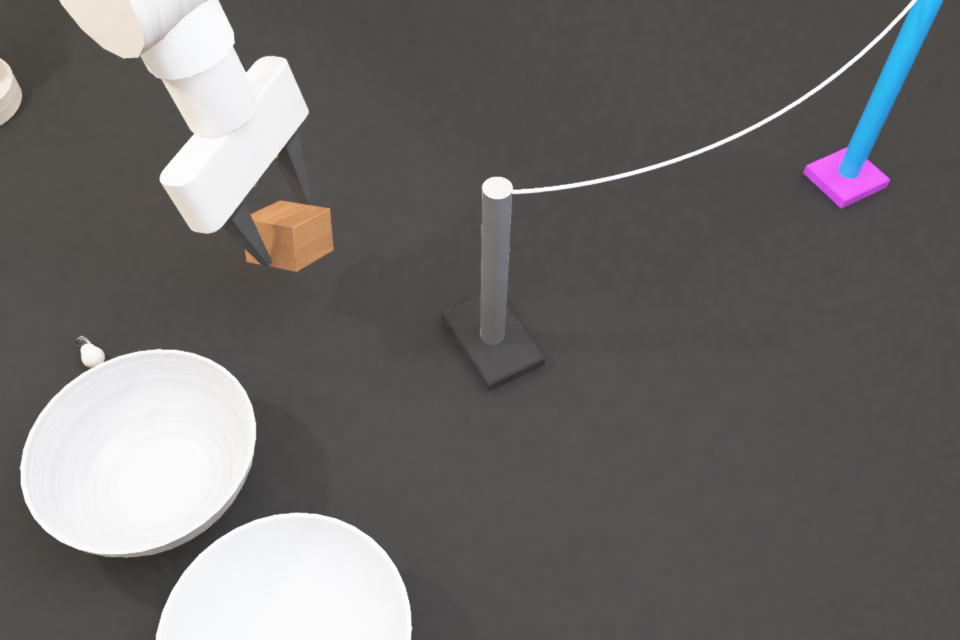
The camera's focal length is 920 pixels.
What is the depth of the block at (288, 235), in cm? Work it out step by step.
Actual span ≈ 6.3 cm
Edge pixels: (265, 245), (330, 219)
Span in the image = √((330 - 265)² + (245 - 219)²) = 70 px
Depth = focal length × actual span / span in the image = 920 × 6.3 / 70 = 82.8 cm
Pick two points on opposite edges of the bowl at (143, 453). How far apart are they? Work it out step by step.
Actual span ≈ 17.7 cm
Edge pixels: (23, 453), (253, 453)
Span in the image = 253 - 23 = 230 px
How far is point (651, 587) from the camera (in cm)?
73.4
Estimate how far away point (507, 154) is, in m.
1.020
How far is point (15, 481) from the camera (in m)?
0.783
